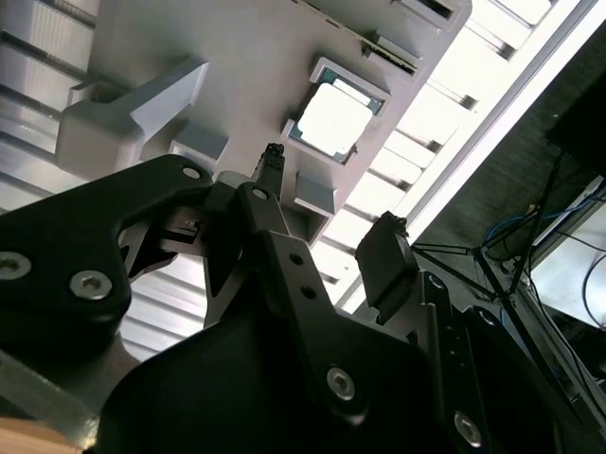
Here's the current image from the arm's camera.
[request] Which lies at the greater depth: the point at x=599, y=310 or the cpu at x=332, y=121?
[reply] point at x=599, y=310
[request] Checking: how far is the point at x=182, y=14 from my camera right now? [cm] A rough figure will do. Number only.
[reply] 25
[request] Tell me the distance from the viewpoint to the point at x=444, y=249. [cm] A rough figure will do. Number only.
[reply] 127
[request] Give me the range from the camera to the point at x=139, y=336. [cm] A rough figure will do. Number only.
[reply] 43
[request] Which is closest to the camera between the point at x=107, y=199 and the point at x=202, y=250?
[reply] point at x=107, y=199
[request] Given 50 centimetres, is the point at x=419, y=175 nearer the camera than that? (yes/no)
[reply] Yes
